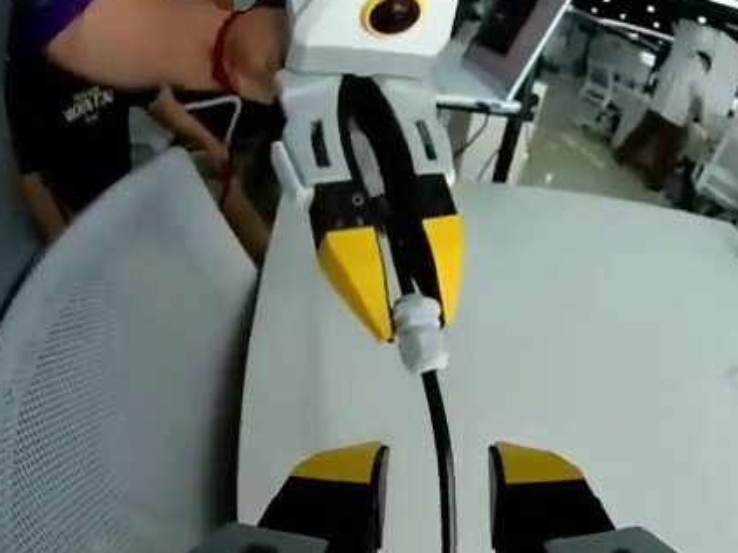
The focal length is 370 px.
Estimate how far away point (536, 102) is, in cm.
67.6
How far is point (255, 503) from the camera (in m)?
0.203
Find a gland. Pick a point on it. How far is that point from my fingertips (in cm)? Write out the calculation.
Where the fingertips would meet: at (433, 438), depth ~ 12.5 cm
Gland: at (419, 328), depth ~ 13.3 cm
Ahead = object depth - fingertip depth = 13.3 - 12.5 = 0.8 cm
Right of the fingertips ~ -0.5 cm
Down from the fingertips ~ -4.0 cm
Distance = sqrt(ahead**2 + right**2 + down**2) = sqrt(0.8**2 + (-0.5)**2 + (-4.0)**2) = 4.1 cm
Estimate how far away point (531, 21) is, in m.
0.519
